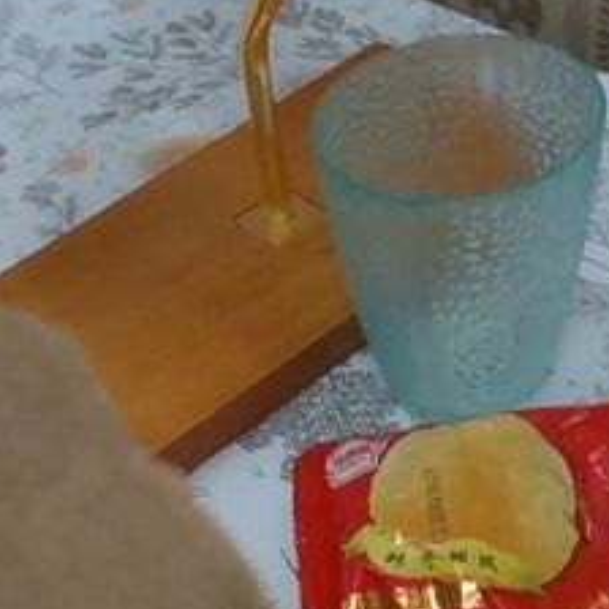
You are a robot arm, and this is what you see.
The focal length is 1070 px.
<question>Of the left or right border of the picture, which does the red snack packet located at [490, 531] sit away from? Answer in JSON.</question>
<answer>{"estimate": "left"}</answer>
<question>To get the red snack packet located at [490, 531] out of the picture by the shortest sideways route, do I slide it left or right? Answer in JSON.</question>
<answer>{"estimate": "right"}</answer>
